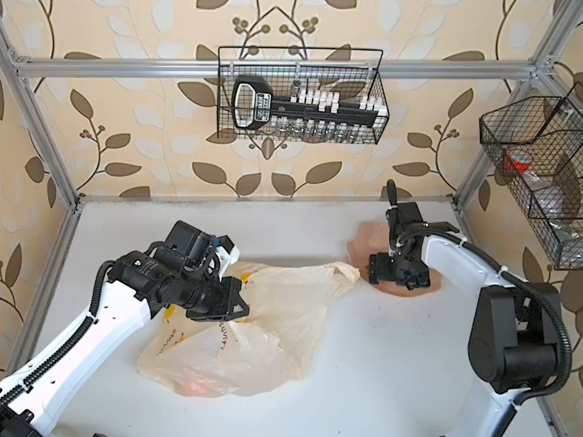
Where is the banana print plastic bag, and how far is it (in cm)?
(262, 350), 71.9 cm
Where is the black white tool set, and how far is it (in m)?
(289, 113), 0.854 m
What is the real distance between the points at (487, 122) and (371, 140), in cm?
23.7
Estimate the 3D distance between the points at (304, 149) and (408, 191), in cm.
37.2
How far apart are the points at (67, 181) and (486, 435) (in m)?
1.156
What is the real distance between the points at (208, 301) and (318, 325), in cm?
37.6
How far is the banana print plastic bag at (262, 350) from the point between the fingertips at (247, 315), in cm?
6.7
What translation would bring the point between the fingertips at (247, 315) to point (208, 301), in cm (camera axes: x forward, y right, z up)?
-9.7, -6.4, 4.1
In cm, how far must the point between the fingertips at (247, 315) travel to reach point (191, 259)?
19.3
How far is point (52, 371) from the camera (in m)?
0.438
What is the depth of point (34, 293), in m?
1.085
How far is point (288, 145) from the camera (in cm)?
112.0
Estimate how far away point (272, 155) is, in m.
1.145
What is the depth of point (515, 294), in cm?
53.9
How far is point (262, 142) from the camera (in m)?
1.106
